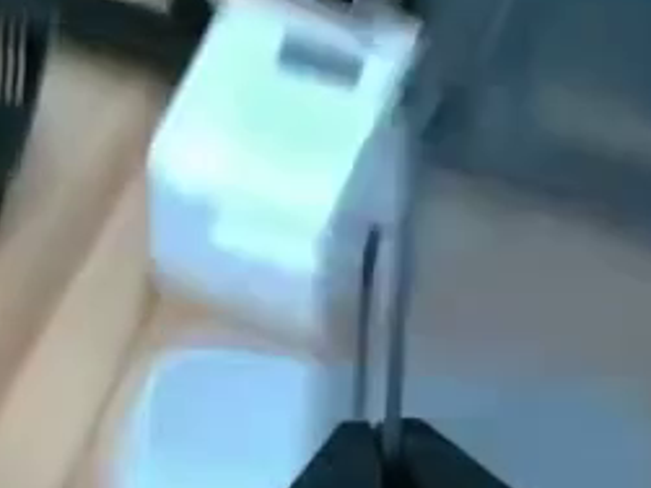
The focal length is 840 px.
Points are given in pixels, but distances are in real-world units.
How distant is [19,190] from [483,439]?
331mm

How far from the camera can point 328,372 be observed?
434mm

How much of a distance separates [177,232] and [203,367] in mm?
68

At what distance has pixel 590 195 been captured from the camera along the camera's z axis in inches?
9.44

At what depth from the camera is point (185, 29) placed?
61.4 cm

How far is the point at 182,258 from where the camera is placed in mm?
429

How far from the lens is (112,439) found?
372mm

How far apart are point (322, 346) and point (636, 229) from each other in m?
0.23

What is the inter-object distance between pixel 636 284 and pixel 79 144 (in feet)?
1.21

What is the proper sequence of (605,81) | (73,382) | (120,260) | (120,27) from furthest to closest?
1. (120,27)
2. (120,260)
3. (73,382)
4. (605,81)

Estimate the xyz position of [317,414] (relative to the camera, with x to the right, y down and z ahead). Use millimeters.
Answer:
(-4, 85, 413)

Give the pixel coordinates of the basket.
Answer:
[374, 330]

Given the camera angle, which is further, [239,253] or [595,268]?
[239,253]

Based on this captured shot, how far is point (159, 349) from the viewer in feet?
1.37

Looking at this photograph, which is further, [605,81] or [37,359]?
[37,359]

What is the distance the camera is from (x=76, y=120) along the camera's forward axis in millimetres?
530

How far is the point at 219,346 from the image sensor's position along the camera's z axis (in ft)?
1.41

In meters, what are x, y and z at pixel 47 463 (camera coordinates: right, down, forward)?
(-0.121, 0.095, 0.354)
